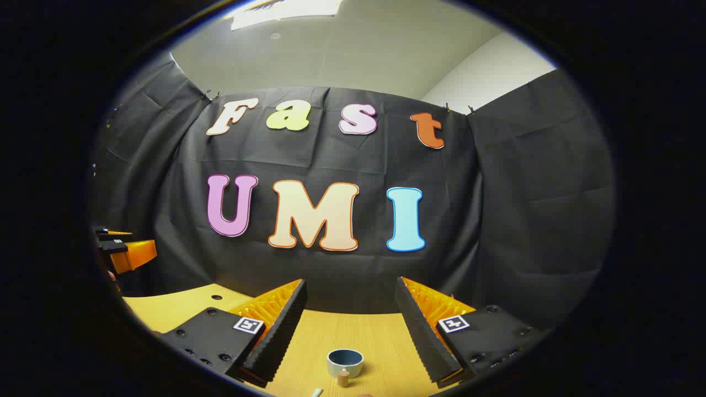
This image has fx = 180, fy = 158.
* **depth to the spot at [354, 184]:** 74.5 cm
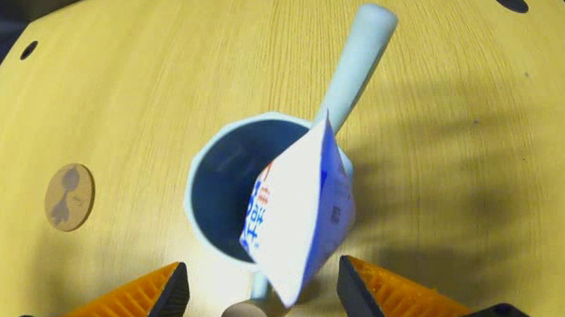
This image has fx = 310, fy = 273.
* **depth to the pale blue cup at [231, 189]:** 16.6 cm
